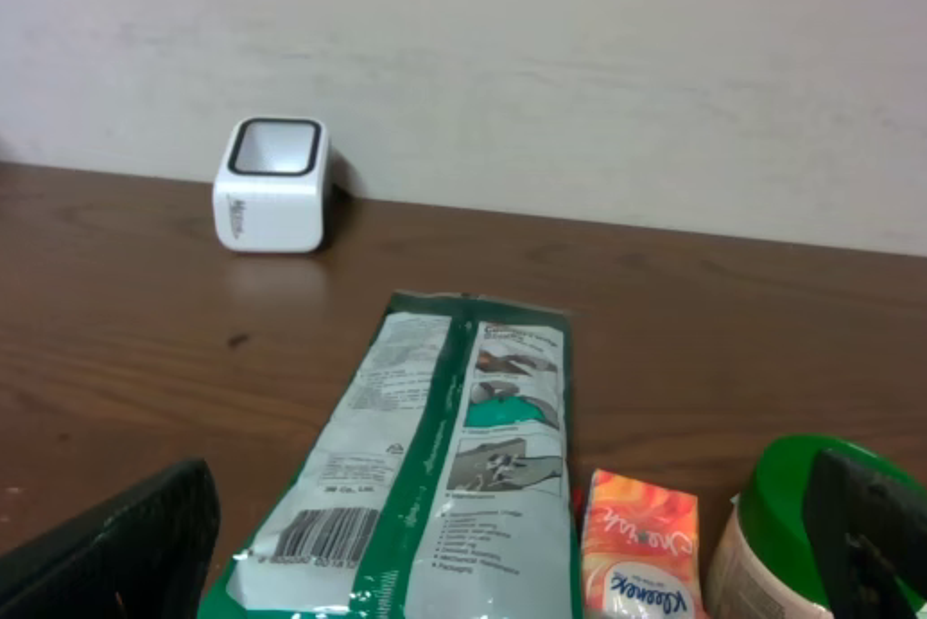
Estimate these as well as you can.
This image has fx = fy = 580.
Q: Planning a pinch grasp on the barcode: how wide is it?
A. 0.036 m
B. 0.011 m
C. 0.006 m
D. 0.020 m
A: A
Q: I want to know how far the package at 416,530 is from the camera.
A. 0.146 m
B. 0.236 m
C. 0.090 m
D. 0.056 m
A: B
